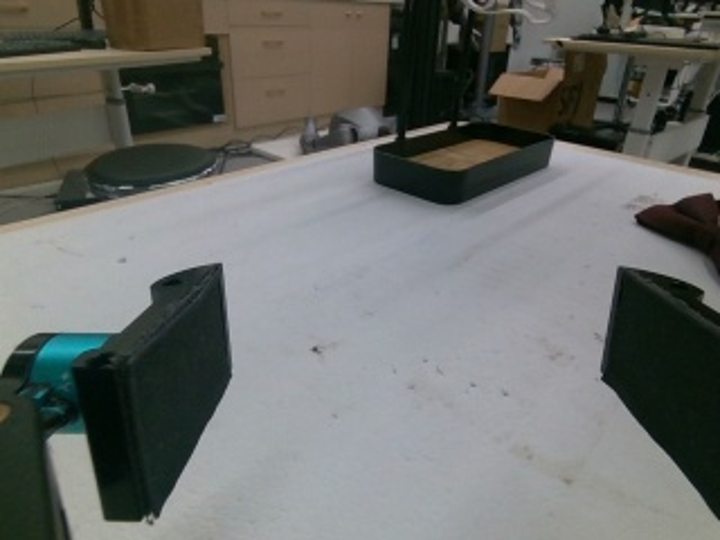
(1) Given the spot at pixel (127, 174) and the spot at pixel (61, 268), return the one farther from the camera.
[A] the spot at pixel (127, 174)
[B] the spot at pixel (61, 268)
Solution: [A]
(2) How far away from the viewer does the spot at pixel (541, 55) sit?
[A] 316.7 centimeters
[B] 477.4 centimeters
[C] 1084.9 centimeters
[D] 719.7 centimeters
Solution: [A]
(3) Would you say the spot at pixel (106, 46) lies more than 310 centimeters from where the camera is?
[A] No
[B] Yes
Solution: [A]
